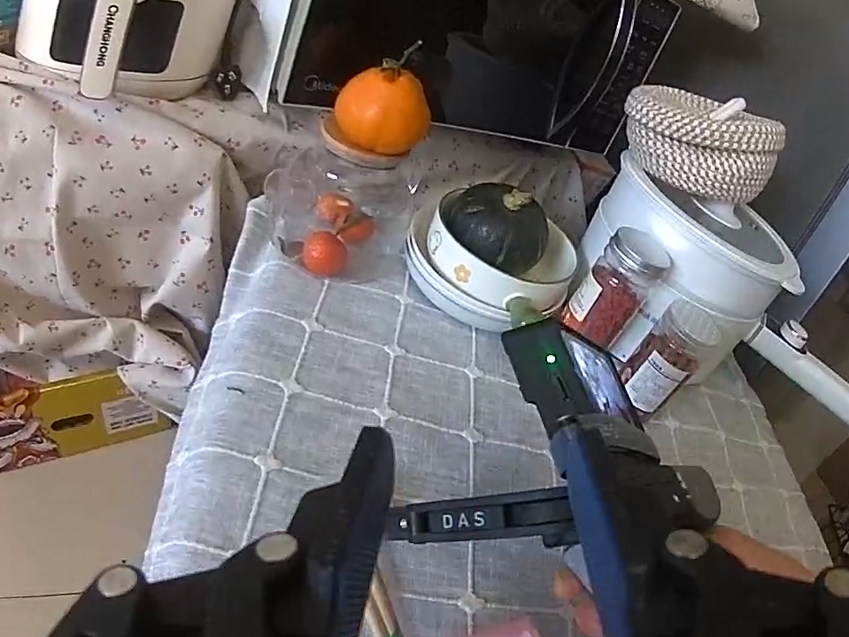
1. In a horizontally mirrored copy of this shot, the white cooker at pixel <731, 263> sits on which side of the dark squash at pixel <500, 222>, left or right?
Left
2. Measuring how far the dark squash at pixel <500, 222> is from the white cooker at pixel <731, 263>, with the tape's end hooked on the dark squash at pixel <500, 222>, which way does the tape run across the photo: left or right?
Right
